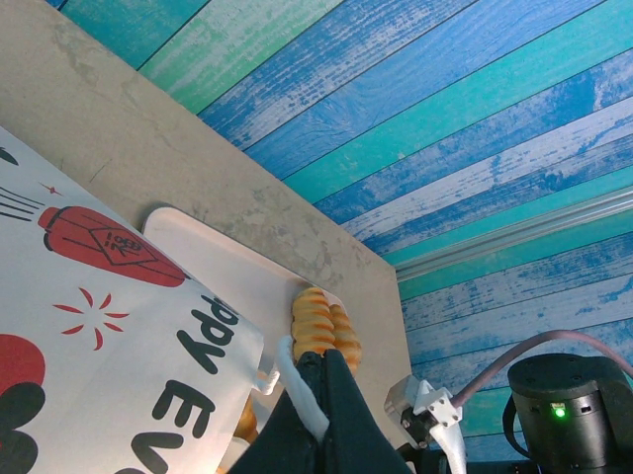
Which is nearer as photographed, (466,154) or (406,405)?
(406,405)

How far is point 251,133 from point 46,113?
11.31 inches

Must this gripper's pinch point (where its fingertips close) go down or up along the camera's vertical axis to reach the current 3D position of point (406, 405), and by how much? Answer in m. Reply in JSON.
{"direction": "down", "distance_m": 0.091}

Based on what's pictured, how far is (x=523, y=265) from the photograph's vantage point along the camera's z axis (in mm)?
846

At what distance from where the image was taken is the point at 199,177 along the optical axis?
1.617 ft

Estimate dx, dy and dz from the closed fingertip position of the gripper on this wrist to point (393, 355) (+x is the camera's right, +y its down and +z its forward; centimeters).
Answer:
(15.2, 20.7, 69.0)

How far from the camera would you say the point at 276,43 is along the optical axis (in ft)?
1.57

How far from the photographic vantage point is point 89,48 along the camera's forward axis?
0.42 m

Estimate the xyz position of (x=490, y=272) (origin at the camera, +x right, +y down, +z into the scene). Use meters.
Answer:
(0.394, 0.079, 0.882)

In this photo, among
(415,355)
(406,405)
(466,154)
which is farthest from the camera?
(415,355)

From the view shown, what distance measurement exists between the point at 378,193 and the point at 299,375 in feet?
2.26

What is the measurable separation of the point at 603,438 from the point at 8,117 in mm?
503

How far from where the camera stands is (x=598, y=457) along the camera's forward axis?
0.777ft

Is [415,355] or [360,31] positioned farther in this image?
[415,355]

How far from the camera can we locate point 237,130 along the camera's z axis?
586 mm

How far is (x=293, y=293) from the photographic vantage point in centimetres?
57.0

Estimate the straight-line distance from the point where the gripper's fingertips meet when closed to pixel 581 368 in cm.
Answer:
24.6

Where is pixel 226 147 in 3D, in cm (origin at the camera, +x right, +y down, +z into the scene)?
(-13.3, -13.1, 56.3)

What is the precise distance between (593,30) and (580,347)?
0.55 metres

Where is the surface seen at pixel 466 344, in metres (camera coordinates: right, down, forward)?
(0.326, 0.235, 0.848)

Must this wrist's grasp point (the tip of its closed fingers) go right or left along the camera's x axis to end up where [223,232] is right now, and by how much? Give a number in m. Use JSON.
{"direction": "left", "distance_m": 0.122}

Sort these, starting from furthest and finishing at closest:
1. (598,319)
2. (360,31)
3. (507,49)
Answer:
1. (598,319)
2. (507,49)
3. (360,31)

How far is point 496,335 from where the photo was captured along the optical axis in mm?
819

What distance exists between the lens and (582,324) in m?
0.73

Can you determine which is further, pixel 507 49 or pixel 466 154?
pixel 466 154

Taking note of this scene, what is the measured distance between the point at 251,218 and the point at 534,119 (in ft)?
1.55

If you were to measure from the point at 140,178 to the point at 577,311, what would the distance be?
0.80 meters
